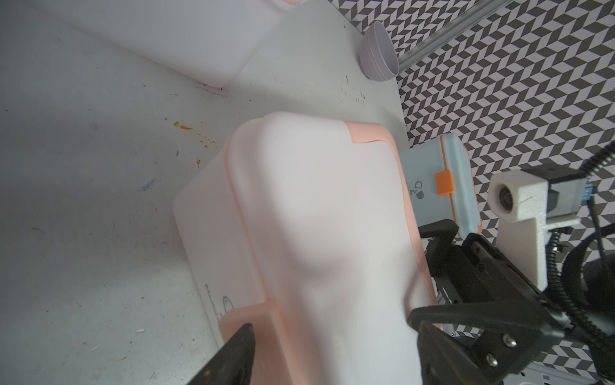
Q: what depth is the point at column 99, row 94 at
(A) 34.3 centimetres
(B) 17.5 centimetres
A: B
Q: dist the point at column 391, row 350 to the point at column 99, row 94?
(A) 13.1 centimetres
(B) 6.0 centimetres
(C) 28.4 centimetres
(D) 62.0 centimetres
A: C
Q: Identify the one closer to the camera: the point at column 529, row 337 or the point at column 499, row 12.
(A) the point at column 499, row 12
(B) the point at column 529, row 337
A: B
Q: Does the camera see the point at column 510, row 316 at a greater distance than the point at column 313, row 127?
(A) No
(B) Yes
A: B
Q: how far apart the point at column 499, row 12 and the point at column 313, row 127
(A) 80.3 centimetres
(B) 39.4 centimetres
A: A
